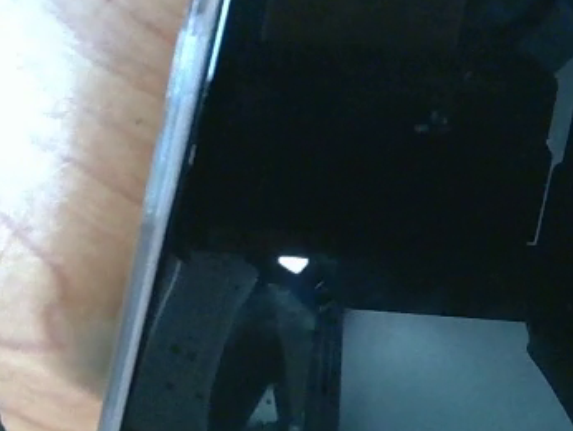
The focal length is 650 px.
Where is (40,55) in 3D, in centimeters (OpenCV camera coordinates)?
(-3.2, -2.1, 8.6)

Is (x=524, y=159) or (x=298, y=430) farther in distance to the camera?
(x=298, y=430)

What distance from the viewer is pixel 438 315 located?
87 mm

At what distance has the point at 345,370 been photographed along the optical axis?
0.093 m

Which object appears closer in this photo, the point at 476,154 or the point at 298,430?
the point at 476,154

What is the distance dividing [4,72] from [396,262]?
0.190 ft

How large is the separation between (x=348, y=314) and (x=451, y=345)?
1.5 centimetres

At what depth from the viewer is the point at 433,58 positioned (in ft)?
0.236

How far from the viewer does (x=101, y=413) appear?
0.103 metres

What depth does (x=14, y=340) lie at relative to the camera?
0.355ft

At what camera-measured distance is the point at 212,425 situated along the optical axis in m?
0.100

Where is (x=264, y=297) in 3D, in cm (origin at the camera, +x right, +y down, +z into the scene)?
(-0.3, 1.1, 8.9)

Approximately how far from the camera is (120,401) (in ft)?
0.328

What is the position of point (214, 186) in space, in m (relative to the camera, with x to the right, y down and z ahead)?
(-0.009, -0.004, 0.082)

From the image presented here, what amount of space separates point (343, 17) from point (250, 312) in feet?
0.136

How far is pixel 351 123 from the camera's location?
7.6 cm

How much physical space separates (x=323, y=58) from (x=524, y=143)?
26mm

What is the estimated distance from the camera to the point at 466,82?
0.239 feet

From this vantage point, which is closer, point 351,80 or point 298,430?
point 351,80

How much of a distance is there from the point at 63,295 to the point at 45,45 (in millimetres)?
39
